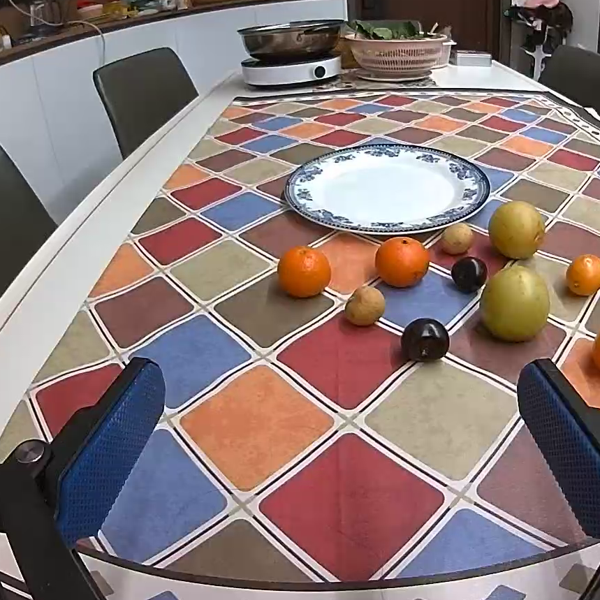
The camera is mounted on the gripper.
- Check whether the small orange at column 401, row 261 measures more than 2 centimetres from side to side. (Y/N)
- Y.
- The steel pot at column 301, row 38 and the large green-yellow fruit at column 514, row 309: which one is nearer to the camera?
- The large green-yellow fruit is in front.
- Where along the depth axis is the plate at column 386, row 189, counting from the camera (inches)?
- The camera is 18.2 inches from the plate at column 386, row 189.
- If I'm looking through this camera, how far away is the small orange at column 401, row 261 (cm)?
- That's 30.9 centimetres.
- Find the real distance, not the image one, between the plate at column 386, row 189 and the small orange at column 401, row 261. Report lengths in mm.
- Somewhere around 169 millimetres.
